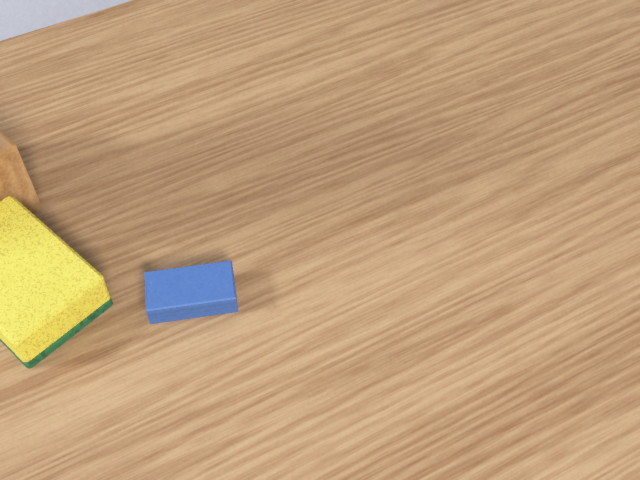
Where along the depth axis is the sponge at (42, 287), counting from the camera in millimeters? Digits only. 458
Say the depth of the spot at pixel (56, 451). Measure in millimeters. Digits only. 430
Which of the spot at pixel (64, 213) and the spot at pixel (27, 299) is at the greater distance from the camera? spot at pixel (64, 213)
